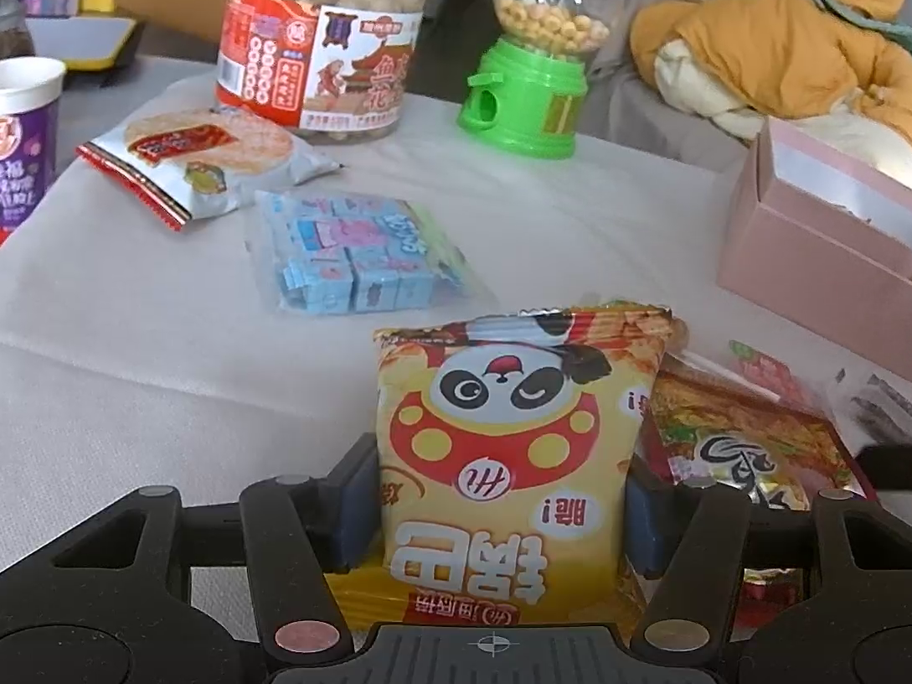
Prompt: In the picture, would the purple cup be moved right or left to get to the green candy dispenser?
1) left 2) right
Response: 2

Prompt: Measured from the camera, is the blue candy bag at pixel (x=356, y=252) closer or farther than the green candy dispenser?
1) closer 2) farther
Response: 1

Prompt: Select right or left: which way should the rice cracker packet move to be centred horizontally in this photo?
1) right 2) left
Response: 1

